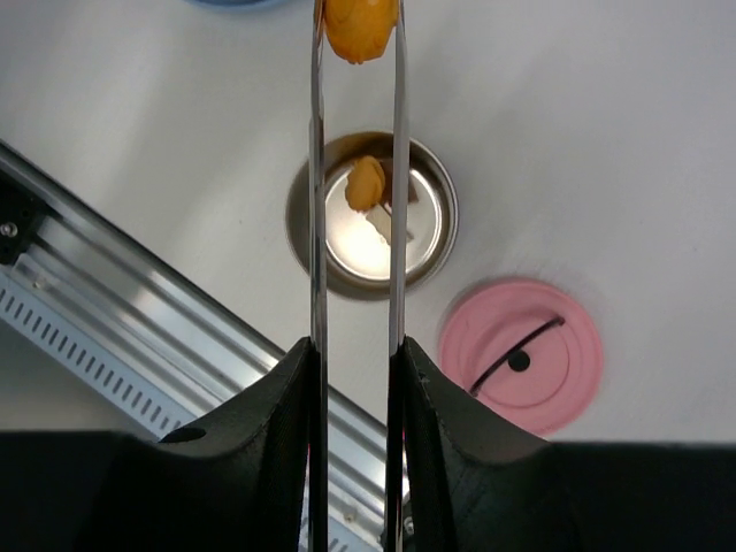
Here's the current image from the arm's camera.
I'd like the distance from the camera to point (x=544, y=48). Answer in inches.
13.2
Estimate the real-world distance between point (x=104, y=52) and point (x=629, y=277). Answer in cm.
47.4
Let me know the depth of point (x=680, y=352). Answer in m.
0.341
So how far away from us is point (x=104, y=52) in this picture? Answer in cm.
38.7
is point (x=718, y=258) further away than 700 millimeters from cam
no
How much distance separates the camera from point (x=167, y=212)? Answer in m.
0.392
